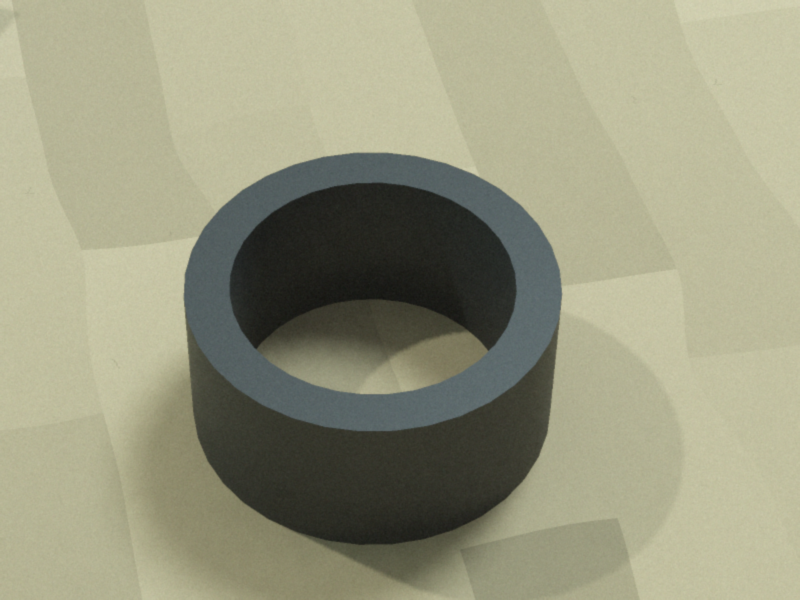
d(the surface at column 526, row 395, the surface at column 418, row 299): 79 mm
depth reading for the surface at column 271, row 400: 562 mm
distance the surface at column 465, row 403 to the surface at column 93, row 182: 174 mm
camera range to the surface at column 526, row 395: 577 mm
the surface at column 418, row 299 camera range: 647 mm
